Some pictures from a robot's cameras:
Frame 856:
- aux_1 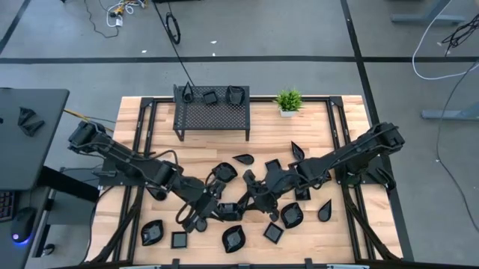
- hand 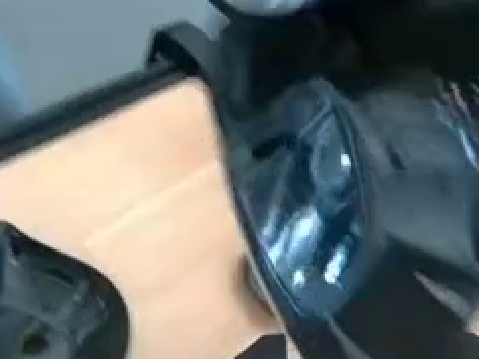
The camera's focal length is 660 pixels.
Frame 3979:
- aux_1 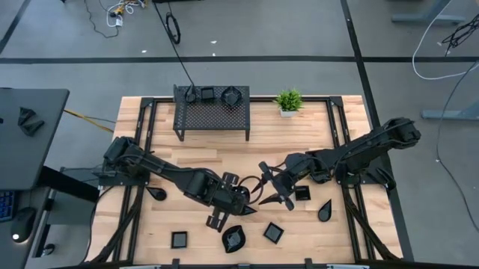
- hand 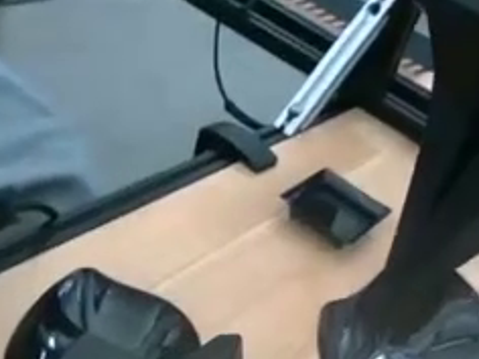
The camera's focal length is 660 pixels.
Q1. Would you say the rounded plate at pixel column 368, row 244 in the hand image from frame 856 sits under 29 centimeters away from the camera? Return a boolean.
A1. true

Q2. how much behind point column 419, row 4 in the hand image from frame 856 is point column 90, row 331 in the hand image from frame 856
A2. 14.5 centimeters

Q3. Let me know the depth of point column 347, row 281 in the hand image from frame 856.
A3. 12.2 centimeters

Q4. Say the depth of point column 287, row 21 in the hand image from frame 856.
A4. 13.7 centimeters

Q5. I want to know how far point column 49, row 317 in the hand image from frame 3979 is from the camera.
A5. 31.0 centimeters

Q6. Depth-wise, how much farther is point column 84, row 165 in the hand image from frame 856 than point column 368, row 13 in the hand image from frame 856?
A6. 22.8 centimeters

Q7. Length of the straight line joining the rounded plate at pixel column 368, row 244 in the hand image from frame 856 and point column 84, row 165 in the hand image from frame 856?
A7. 26.5 centimeters

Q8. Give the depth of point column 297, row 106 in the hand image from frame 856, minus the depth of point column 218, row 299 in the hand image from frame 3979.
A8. -24.7 centimeters

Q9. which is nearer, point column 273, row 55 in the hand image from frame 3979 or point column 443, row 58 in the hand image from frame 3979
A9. point column 443, row 58 in the hand image from frame 3979

